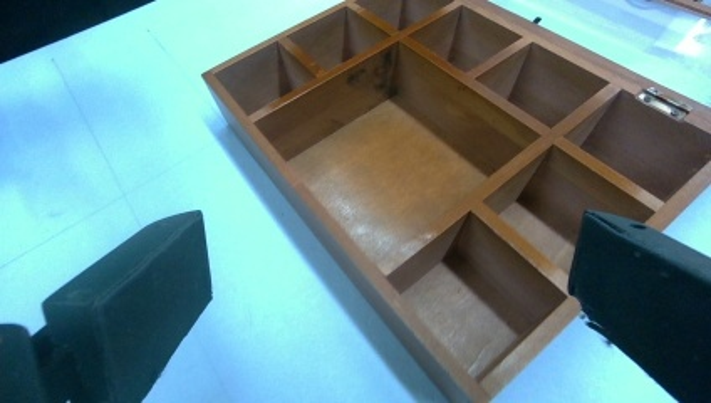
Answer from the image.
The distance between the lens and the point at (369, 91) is 27.2cm.
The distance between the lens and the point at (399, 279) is 18.4cm.
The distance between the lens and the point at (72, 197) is 27.1cm.
